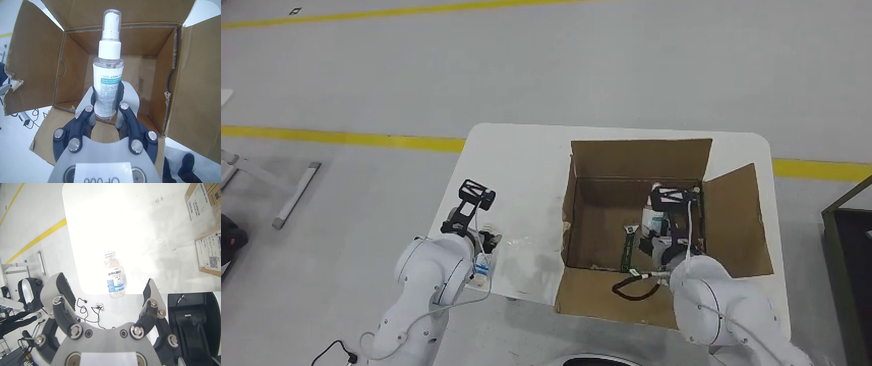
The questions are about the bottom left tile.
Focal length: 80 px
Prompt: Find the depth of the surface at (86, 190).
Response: about 34 centimeters

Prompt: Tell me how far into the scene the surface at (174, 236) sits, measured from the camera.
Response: about 25 centimeters

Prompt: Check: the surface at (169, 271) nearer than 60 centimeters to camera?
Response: yes

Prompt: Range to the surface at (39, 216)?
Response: about 141 centimeters

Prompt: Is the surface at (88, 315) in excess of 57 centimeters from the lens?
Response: yes

